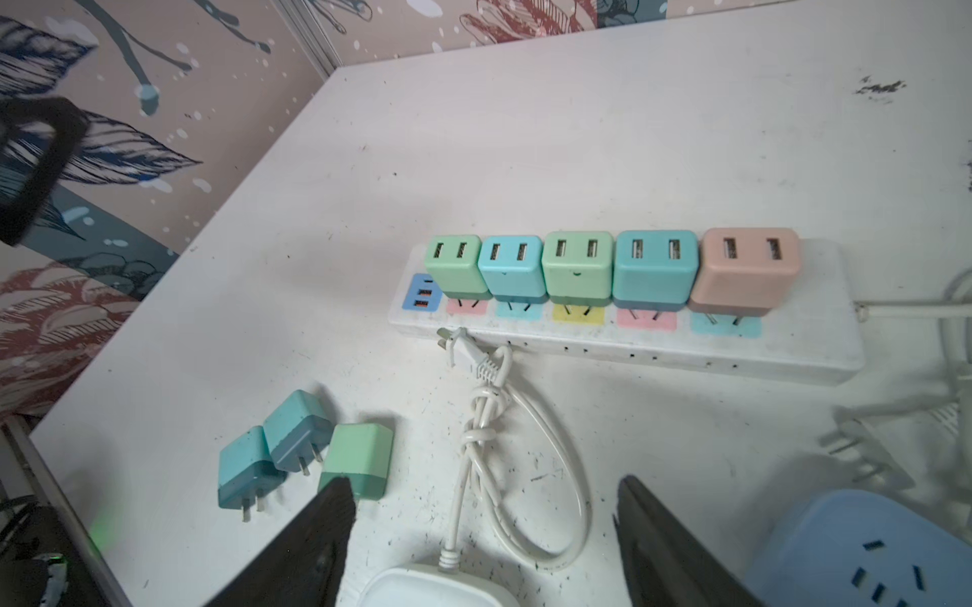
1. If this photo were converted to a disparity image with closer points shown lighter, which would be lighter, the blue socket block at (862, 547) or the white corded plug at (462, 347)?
the blue socket block
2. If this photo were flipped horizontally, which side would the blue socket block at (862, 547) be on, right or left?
left
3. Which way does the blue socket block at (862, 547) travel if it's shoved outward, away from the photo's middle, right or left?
right
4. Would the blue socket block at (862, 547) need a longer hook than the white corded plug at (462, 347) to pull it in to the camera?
no
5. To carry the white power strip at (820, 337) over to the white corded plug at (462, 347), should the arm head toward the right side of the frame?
no
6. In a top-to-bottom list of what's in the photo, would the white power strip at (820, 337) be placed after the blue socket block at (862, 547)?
no
